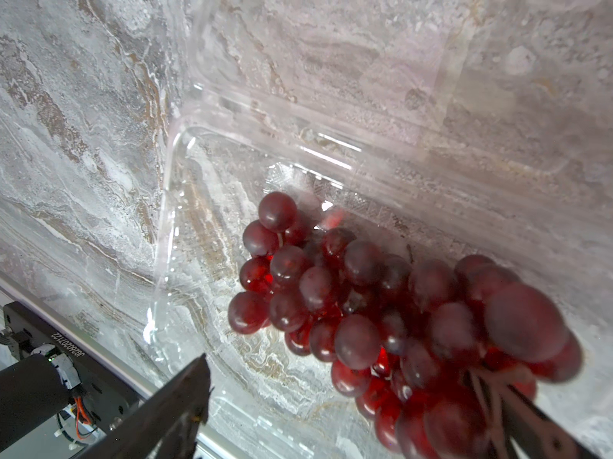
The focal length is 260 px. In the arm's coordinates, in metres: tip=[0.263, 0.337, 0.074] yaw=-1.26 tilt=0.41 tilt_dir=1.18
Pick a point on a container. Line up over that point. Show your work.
Container: pixel (445, 121)
Where the gripper would land: (336, 364)
Error right in the picture ≈ 0.035 m
Error up in the picture ≈ 0.089 m
Picture right, in the arm's axes = (cos(yaw), sin(yaw)) = (cos(-1.26), sin(-1.26)) = (0.306, -0.952)
Picture up, in the arm's axes = (-sin(yaw), cos(yaw)) = (0.952, 0.306)
Move = error right × picture right + error up × picture up = 0.035 × (0.306, -0.952) + 0.089 × (0.952, 0.306) = (0.095, -0.006) m
Goal = tip + move = (0.263, 0.337) + (0.095, -0.006) = (0.358, 0.331) m
Length of the move = √(0.095² + (-0.006)²) = 0.095 m
Lined up already (within 0.02 m)? 0.095 ≥ 0.02, so no
